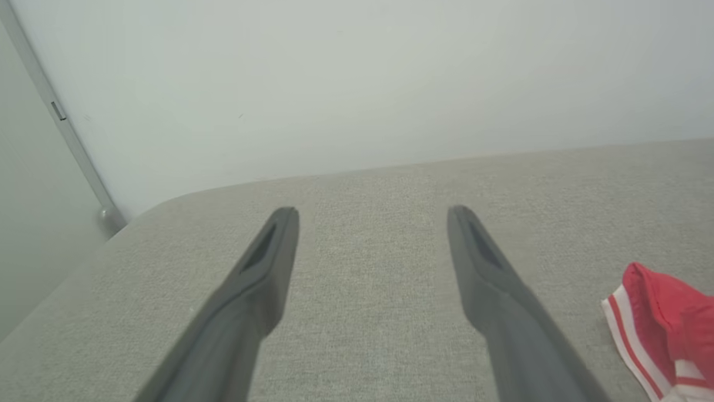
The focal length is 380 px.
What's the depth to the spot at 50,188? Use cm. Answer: Looks like 73.3 centimetres.
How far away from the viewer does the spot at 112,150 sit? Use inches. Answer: That's 31.9 inches.
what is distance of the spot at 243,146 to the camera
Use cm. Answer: Estimated at 76.6 centimetres.
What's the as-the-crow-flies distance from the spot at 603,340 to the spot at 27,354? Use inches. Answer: Best guess: 17.4 inches.
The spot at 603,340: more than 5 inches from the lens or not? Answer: yep
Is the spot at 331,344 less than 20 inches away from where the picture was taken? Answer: yep
